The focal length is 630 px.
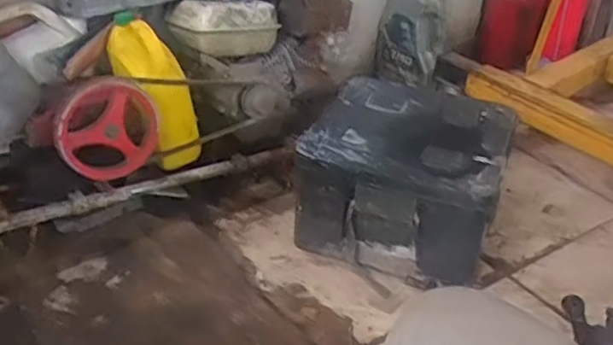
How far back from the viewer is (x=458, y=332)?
0.442 meters

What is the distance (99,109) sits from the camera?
1.126 metres

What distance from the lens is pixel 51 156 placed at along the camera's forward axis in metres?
1.179

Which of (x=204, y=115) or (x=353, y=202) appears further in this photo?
(x=204, y=115)

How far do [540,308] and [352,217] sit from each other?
0.387m

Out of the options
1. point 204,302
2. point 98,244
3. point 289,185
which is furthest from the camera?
point 289,185

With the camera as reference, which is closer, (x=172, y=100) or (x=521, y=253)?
(x=172, y=100)

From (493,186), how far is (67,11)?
34.05 inches

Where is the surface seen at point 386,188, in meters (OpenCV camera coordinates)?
(0.143, 0.028, 1.132)

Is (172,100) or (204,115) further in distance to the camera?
(204,115)

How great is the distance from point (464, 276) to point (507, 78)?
610 millimetres

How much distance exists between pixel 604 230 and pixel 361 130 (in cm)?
59.4

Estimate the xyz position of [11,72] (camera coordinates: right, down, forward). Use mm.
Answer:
(-508, -173, 1088)

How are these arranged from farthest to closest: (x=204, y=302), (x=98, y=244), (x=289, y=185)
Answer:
1. (x=289, y=185)
2. (x=98, y=244)
3. (x=204, y=302)

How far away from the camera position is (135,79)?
1163 mm

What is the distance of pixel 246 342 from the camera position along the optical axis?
3.384 feet

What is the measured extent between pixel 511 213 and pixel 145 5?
2.989 feet

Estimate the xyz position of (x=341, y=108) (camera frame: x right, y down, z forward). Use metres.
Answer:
(0.072, -0.133, 1.319)

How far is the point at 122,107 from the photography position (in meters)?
1.150

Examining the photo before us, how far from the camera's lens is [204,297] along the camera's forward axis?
3.739 ft

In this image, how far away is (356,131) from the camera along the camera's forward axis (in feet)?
4.016

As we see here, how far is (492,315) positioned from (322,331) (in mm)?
677

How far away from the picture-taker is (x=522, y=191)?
1.487 metres
